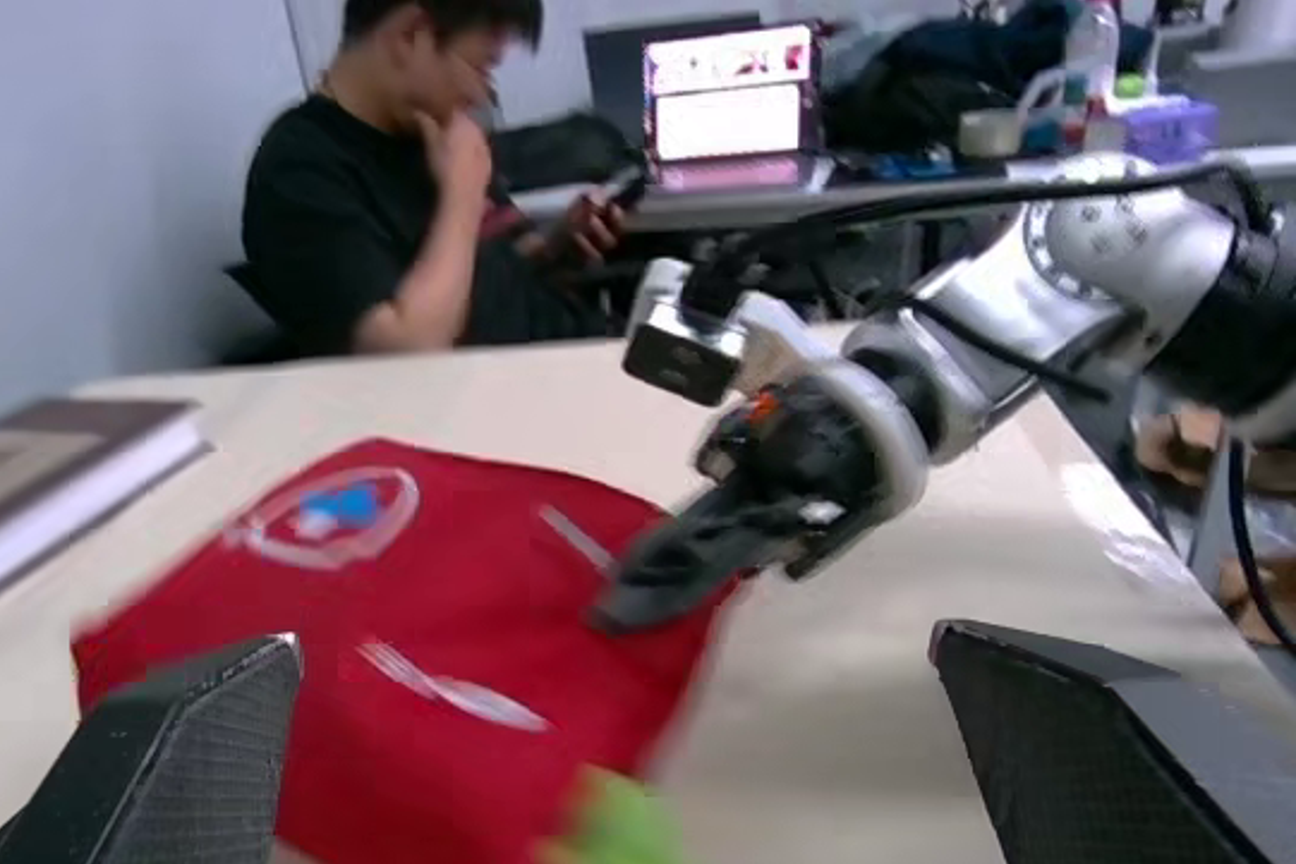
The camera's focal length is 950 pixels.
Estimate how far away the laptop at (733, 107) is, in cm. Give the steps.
Real size ≈ 25.0 cm
Endpoints: (644, 111), (819, 105)
Apparent size = sqrt((819 - 644)^2 + (111 - 105)^2) = 175 px
Depth = focal length * real size / apparent size = 950 * 25.0 / 175 = 135.7 cm
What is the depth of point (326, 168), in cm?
97.9
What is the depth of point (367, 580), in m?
0.287
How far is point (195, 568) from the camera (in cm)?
30.5
